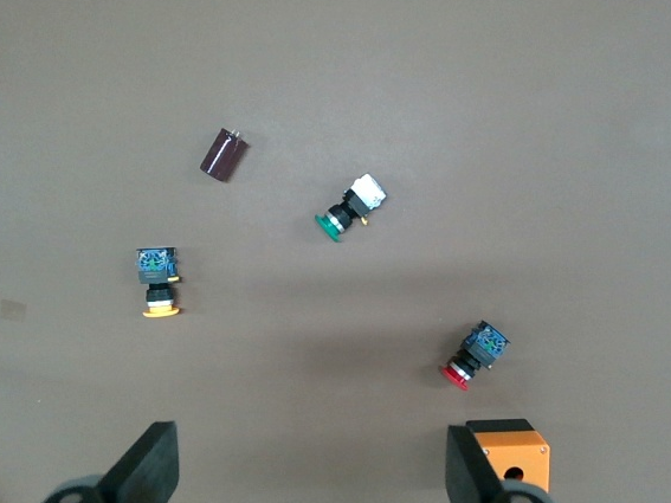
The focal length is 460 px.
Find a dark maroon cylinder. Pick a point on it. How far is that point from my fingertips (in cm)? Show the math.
Where the fingertips would meet: pixel (316, 434), depth ≈ 16.4 cm
Dark maroon cylinder: pixel (226, 153), depth ≈ 49.5 cm
Ahead = object depth − fingertip depth = 49.5 − 16.4 = 33.1 cm
Right of the fingertips ≈ -11.9 cm
Down from the fingertips ≈ -18.4 cm
Total distance = √(ahead² + right² + down²) = √(33.1² + (-11.9)² + (-18.4)²) = 39.7 cm
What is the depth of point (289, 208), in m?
0.526
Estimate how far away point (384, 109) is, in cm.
50.9
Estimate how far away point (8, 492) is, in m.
0.581
